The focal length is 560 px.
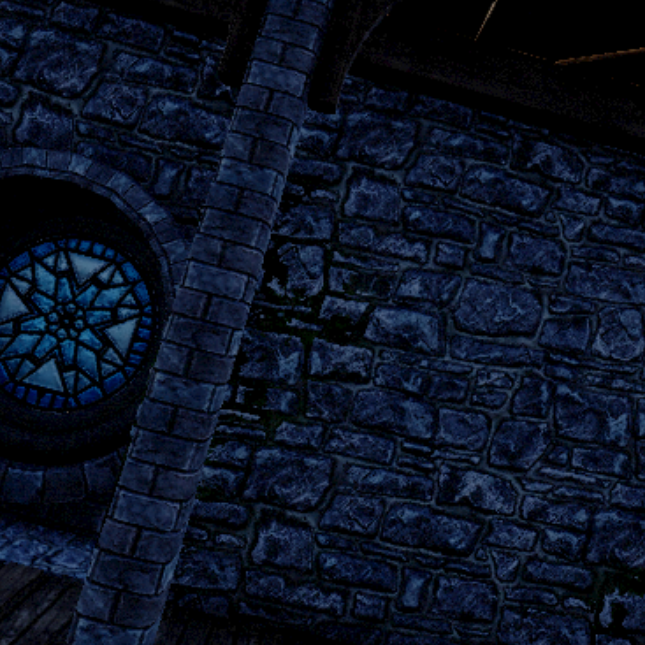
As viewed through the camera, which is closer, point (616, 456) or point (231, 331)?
point (231, 331)

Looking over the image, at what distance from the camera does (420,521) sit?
19.2 feet

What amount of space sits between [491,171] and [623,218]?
61.8 inches

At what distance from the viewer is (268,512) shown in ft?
19.2

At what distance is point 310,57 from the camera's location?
10.4ft

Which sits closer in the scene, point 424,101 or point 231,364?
point 231,364

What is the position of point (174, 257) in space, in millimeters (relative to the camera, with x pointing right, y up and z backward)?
(-1490, 691, -5799)

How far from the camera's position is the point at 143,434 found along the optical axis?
3.11 metres

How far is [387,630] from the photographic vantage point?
19.1 feet

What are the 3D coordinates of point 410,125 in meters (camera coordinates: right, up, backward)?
(0.98, 2.20, -5.96)

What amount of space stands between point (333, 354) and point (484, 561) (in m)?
2.54

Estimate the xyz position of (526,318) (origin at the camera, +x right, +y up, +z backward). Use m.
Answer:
(2.18, 0.06, -5.91)

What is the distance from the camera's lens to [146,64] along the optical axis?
595cm

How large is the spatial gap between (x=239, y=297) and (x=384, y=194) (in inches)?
129

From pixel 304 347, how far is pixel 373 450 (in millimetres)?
1250

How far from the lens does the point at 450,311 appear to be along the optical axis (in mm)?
5911

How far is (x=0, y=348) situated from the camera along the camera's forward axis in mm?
6997

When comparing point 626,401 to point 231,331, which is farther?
point 626,401

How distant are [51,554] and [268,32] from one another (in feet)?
18.0

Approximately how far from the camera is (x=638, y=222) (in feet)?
19.5

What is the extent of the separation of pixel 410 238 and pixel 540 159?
5.74 ft
